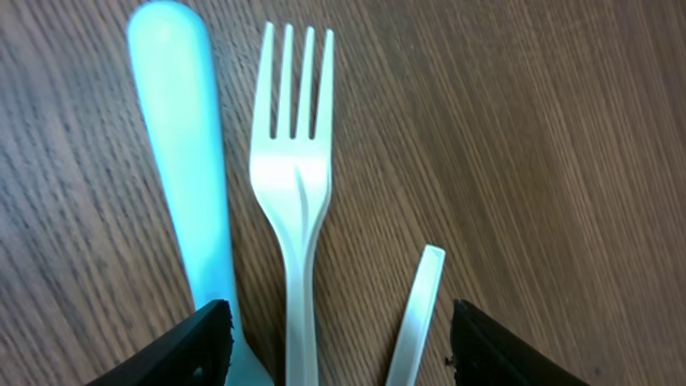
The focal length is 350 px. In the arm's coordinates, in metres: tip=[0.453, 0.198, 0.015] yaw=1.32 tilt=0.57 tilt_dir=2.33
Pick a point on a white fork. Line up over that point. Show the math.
White fork: at (289, 160)
Where the gripper would land: (317, 293)
Gap right in the picture ≈ -0.010 m
Gap up in the picture ≈ 0.045 m
Picture right, in the arm's axes = (cos(yaw), sin(yaw)) = (cos(1.32), sin(1.32)) = (0.248, 0.969)
Picture up, in the arm's axes = (-sin(yaw), cos(yaw)) = (-0.969, 0.248)
Move = gap right × picture right + gap up × picture up = -0.010 × (0.248, 0.969) + 0.045 × (-0.969, 0.248) = (-0.046, 0.001) m
Goal = tip + move = (0.453, 0.198) + (-0.046, 0.001) = (0.407, 0.199) m
Length of the move = √((-0.046)² + 0.001²) = 0.046 m
Lined up already (within 0.02 m)? 0.046 ≥ 0.02, so no
